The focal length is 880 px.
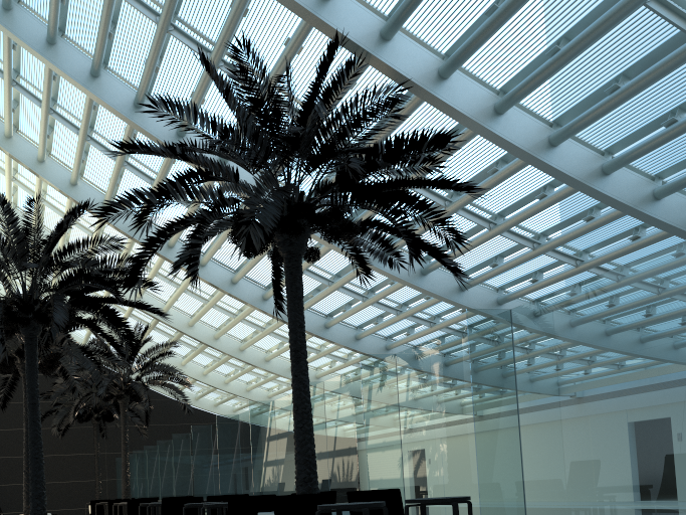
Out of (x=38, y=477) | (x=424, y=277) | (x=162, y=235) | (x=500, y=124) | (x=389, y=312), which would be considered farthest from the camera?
(x=389, y=312)

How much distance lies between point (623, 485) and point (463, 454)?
273 centimetres

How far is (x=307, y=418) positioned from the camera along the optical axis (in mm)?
11429

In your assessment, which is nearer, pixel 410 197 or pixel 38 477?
pixel 410 197

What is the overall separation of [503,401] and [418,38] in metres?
6.17

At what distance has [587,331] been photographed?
7.85 m

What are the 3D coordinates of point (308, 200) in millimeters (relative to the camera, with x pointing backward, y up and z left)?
(-11914, 725, 456)

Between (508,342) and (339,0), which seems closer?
(508,342)

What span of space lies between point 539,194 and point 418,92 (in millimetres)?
3312

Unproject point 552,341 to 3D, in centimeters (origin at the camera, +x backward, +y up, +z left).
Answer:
(-833, -79, -198)

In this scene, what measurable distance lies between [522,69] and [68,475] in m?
32.1

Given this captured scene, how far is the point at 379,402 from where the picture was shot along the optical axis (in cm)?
1133

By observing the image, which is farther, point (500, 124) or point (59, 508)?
point (59, 508)

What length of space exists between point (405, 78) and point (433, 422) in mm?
4944

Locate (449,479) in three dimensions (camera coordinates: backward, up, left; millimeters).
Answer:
(-10022, -2571, -1255)

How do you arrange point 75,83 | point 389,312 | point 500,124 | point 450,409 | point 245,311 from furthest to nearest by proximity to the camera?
1. point 245,311
2. point 389,312
3. point 75,83
4. point 500,124
5. point 450,409

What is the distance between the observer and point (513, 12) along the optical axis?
447 inches

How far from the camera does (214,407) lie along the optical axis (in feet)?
135

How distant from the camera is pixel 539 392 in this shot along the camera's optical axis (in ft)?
27.7

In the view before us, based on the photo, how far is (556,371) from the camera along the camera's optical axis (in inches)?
324

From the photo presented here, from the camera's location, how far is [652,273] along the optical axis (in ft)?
23.4

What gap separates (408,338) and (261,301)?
411 centimetres

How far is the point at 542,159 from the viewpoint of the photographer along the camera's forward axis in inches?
520
